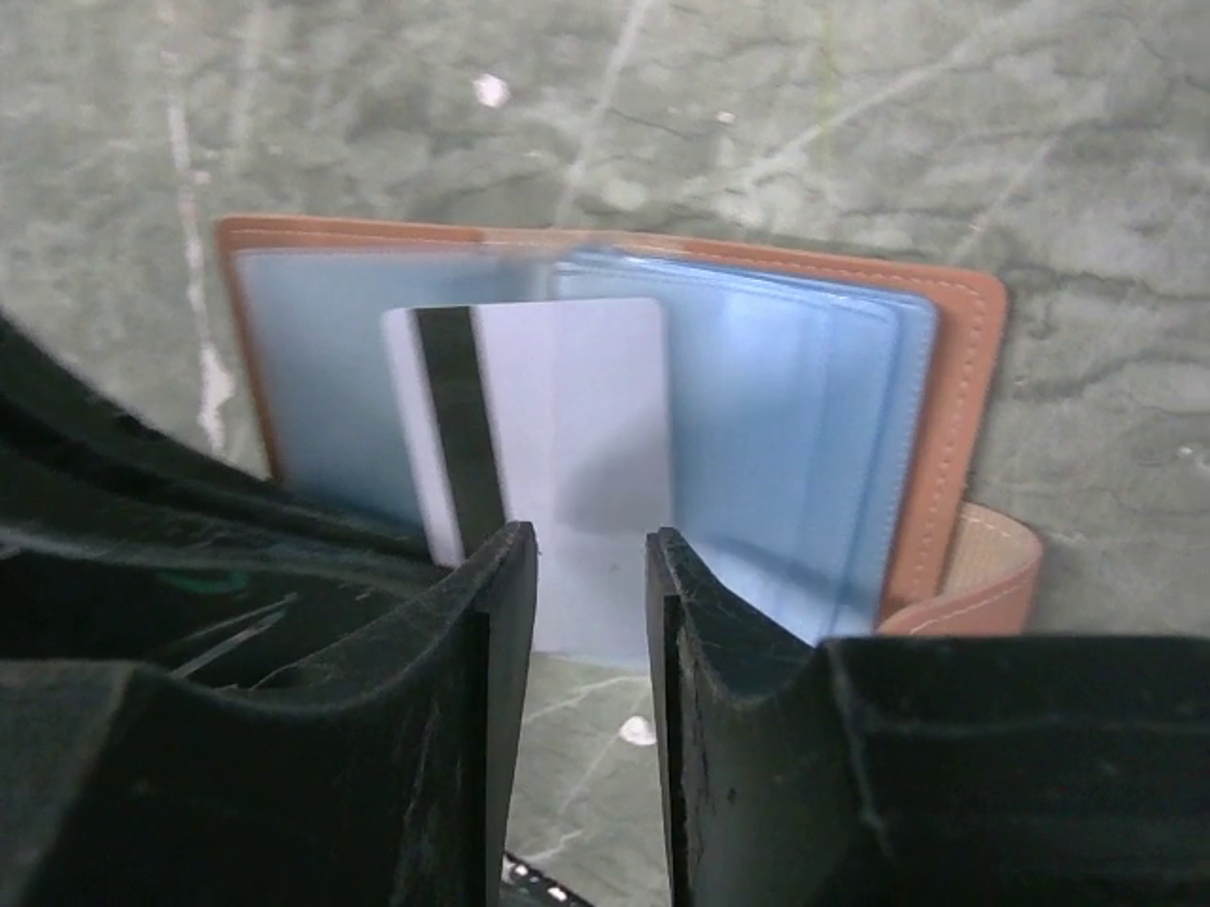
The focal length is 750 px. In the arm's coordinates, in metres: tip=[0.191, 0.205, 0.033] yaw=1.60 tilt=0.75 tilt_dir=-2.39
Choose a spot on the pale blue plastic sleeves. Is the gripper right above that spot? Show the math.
Pale blue plastic sleeves: at (813, 416)
Where the gripper would land: (636, 510)
Gap right in the image ≈ 0.034 m
Gap up in the image ≈ 0.025 m
Image right, in the arm's axes = (cos(yaw), sin(yaw)) = (cos(1.60), sin(1.60)) = (-0.029, 1.000)
Image up, in the arm's axes = (-sin(yaw), cos(yaw)) = (-1.000, -0.029)
Move = gap right × image right + gap up × image up = 0.034 × (-0.029, 1.000) + 0.025 × (-1.000, -0.029) = (-0.026, 0.033) m
Goal = tip + move = (0.191, 0.205) + (-0.026, 0.033) = (0.165, 0.238) m
Length of the move = √((-0.026)² + 0.033²) = 0.042 m
Lined up (within 0.02 m)? 0.042 ≥ 0.02, so no
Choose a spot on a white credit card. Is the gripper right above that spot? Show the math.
White credit card: at (566, 416)
Where the gripper would land: (636, 510)
Gap right in the image ≈ -0.015 m
Gap up in the image ≈ 0.019 m
Image right, in the arm's axes = (cos(yaw), sin(yaw)) = (cos(1.60), sin(1.60)) = (-0.029, 1.000)
Image up, in the arm's axes = (-sin(yaw), cos(yaw)) = (-1.000, -0.029)
Move = gap right × image right + gap up × image up = -0.015 × (-0.029, 1.000) + 0.019 × (-1.000, -0.029) = (-0.019, -0.016) m
Goal = tip + move = (0.191, 0.205) + (-0.019, -0.016) = (0.172, 0.189) m
Length of the move = √((-0.019)² + (-0.016)²) = 0.025 m
Lined up (within 0.02 m)? 0.025 ≥ 0.02, so no
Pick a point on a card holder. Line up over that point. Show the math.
Card holder: at (957, 378)
Where the gripper would land: (636, 510)
Gap right in the image ≈ 0.058 m
Gap up in the image ≈ 0.034 m
Image right, in the arm's axes = (cos(yaw), sin(yaw)) = (cos(1.60), sin(1.60)) = (-0.029, 1.000)
Image up, in the arm's axes = (-sin(yaw), cos(yaw)) = (-1.000, -0.029)
Move = gap right × image right + gap up × image up = 0.058 × (-0.029, 1.000) + 0.034 × (-1.000, -0.029) = (-0.036, 0.057) m
Goal = tip + move = (0.191, 0.205) + (-0.036, 0.057) = (0.155, 0.262) m
Length of the move = √((-0.036)² + 0.057²) = 0.067 m
Lined up before the move (within 0.02 m)? 0.067 ≥ 0.02, so no
